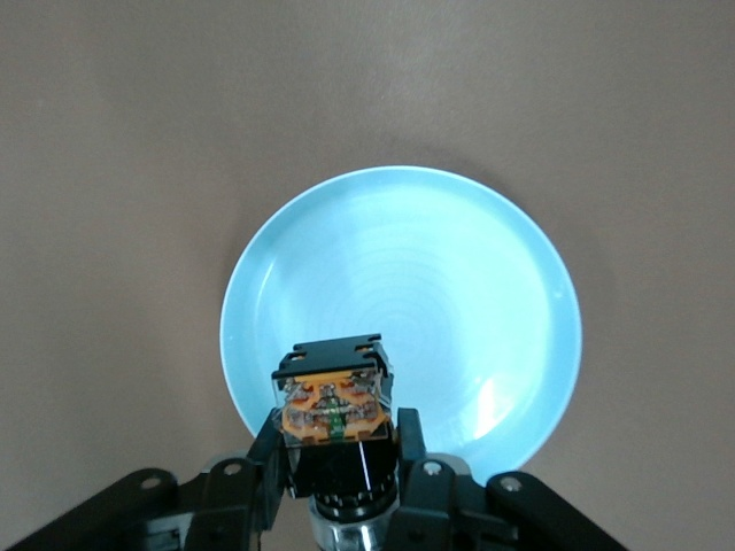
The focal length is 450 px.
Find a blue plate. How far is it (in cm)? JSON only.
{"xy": [415, 255], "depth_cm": 23.6}
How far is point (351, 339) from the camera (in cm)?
15.9
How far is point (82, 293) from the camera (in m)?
0.249
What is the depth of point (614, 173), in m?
0.227
